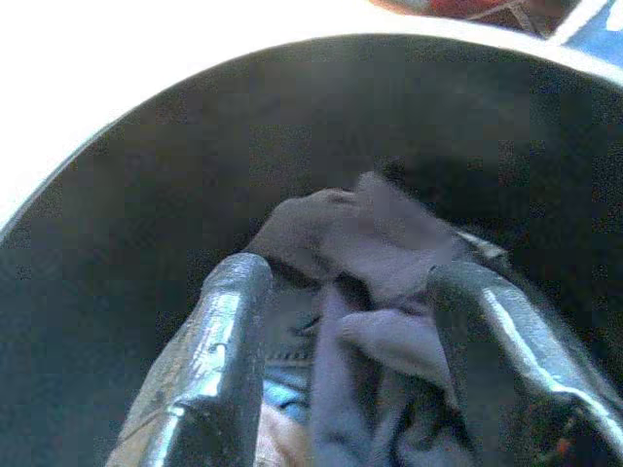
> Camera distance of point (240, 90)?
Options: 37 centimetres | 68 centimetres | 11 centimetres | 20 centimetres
20 centimetres
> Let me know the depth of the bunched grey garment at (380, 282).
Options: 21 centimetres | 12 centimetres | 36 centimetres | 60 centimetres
21 centimetres
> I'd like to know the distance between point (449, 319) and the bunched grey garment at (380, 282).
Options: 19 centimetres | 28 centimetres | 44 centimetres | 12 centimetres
12 centimetres
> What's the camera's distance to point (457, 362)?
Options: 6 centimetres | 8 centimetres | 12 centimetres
8 centimetres
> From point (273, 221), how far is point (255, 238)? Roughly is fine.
2 centimetres
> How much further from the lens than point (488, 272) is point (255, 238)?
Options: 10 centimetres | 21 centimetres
21 centimetres
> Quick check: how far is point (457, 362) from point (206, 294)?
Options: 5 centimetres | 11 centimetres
5 centimetres
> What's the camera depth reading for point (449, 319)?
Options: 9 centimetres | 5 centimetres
9 centimetres
